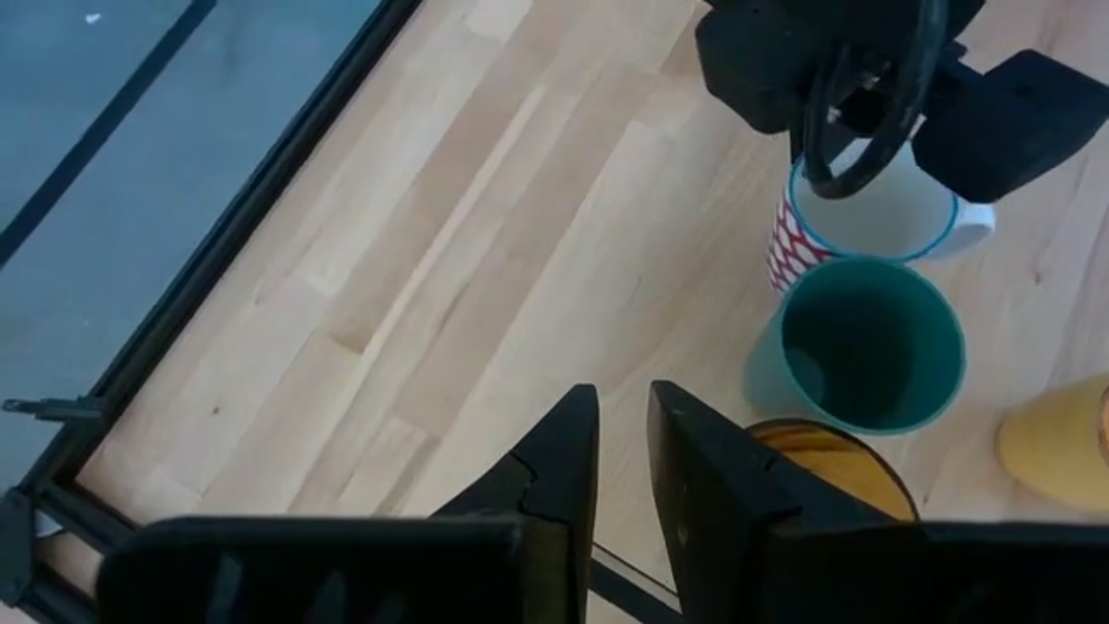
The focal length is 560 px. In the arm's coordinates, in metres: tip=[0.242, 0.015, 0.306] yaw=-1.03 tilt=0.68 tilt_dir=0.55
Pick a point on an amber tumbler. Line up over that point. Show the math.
Amber tumbler: at (813, 455)
Going straight down, the gripper lands at: (579, 485)
Gap right in the image ≈ 0.100 m
Gap up in the image ≈ 0.005 m
Image right, in the arm's axes = (cos(yaw), sin(yaw)) = (cos(-1.03), sin(-1.03)) = (0.515, -0.857)
Image up, in the arm's axes = (-sin(yaw), cos(yaw)) = (0.857, 0.515)
Move = gap right · image right + gap up · image up = 0.100 · (0.515, -0.857) + 0.005 · (0.857, 0.515) = (0.056, -0.083) m
New position = tip + move = (0.242, 0.015) + (0.056, -0.083) = (0.298, -0.068) m
Length of the move = √(0.056² + (-0.083)²) = 0.100 m
Lined up before the move (within 0.02 m)? 0.100 ≥ 0.02, so no
